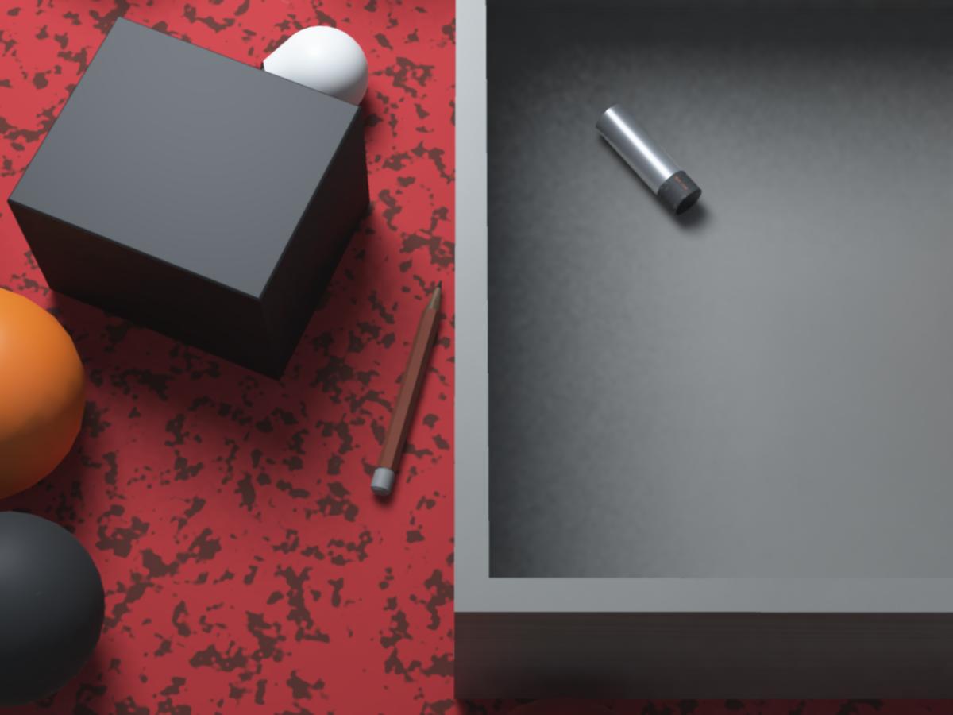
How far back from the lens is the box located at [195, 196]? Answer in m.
0.618
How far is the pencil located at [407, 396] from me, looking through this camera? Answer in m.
0.662
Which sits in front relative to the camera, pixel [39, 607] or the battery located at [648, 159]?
pixel [39, 607]
